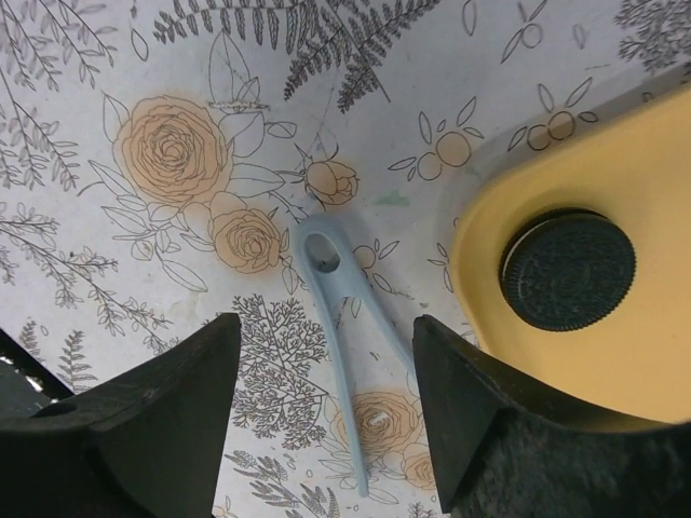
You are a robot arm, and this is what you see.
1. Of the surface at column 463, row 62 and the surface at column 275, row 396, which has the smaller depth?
Pretty sure it's the surface at column 463, row 62.
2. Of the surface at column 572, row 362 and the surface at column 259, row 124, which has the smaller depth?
Pretty sure it's the surface at column 259, row 124.
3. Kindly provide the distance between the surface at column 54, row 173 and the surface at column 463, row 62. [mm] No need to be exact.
About 149 millimeters.
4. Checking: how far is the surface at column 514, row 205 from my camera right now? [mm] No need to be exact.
The depth is 169 millimeters.
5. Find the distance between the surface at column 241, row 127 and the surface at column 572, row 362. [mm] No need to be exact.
164 millimeters or so.
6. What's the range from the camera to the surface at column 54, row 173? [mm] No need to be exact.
I'd estimate 166 millimeters.
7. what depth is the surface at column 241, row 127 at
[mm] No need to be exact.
160 millimeters.
